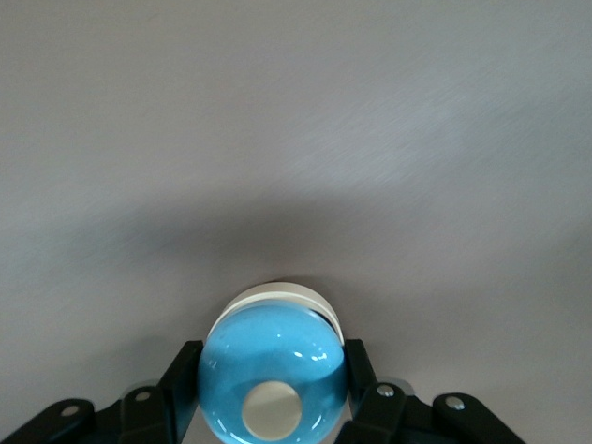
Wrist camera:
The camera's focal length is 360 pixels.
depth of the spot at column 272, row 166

16.2 centimeters

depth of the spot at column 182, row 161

16.3 centimeters

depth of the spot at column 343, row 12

15.4 centimeters

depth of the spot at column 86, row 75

16.2 centimeters

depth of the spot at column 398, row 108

15.6 centimeters

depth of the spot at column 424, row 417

10.6 centimeters

